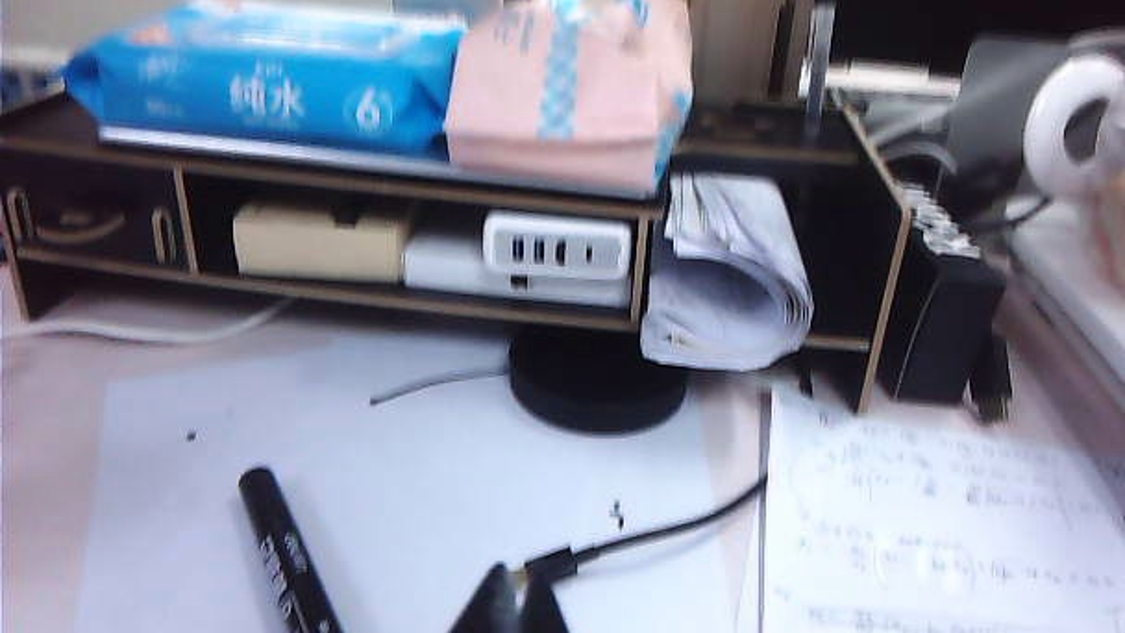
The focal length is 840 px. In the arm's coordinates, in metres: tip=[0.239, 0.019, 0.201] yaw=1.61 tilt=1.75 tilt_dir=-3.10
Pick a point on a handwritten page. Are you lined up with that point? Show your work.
Handwritten page: pixel (939, 563)
Spot straight below the gripper: below the image
Offset right in the image ~ 0.161 m
Offset up in the image ~ 0.214 m
Image right, in the arm's axes = (cos(yaw), sin(yaw)) = (cos(1.61), sin(1.61)) = (-0.039, 0.999)
Image up, in the arm's axes = (-sin(yaw), cos(yaw)) = (-0.999, -0.039)
Move = offset right * image right + offset up * image up = 0.161 * (-0.039, 0.999) + 0.214 * (-0.999, -0.039) = (-0.220, 0.152) m
New position = tip + move = (0.239, 0.019) + (-0.220, 0.152) = (0.019, 0.171) m
Length of the move = sqrt((-0.220)**2 + 0.152**2) = 0.267 m
Lined up (within 0.02 m)? 0.267 >= 0.02, so no
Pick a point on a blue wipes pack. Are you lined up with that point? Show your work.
Blue wipes pack: pixel (224, 65)
Spot straight below the gripper: below the image
Offset right in the image ~ -0.186 m
Offset up in the image ~ 0.351 m
Image right, in the arm's axes = (cos(yaw), sin(yaw)) = (cos(1.61), sin(1.61)) = (-0.039, 0.999)
Image up, in the arm's axes = (-sin(yaw), cos(yaw)) = (-0.999, -0.039)
Move = offset right * image right + offset up * image up = -0.186 * (-0.039, 0.999) + 0.351 * (-0.999, -0.039) = (-0.343, -0.200) m
New position = tip + move = (0.239, 0.019) + (-0.343, -0.200) = (-0.104, -0.181) m
Length of the move = sqrt((-0.343)**2 + (-0.200)**2) = 0.397 m
Lined up (within 0.02 m)? 0.397 >= 0.02, so no
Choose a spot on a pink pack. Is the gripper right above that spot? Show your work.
Pink pack: pixel (574, 78)
Spot straight below the gripper: below the image
Offset right in the image ~ -0.010 m
Offset up in the image ~ 0.338 m
Image right, in the arm's axes = (cos(yaw), sin(yaw)) = (cos(1.61), sin(1.61)) = (-0.039, 0.999)
Image up, in the arm's axes = (-sin(yaw), cos(yaw)) = (-0.999, -0.039)
Move = offset right * image right + offset up * image up = -0.010 * (-0.039, 0.999) + 0.338 * (-0.999, -0.039) = (-0.337, -0.023) m
New position = tip + move = (0.239, 0.019) + (-0.337, -0.023) = (-0.098, -0.004) m
Length of the move = sqrt((-0.337)**2 + (-0.023)**2) = 0.338 m
Lined up (within 0.02 m)? 0.338 >= 0.02, so no
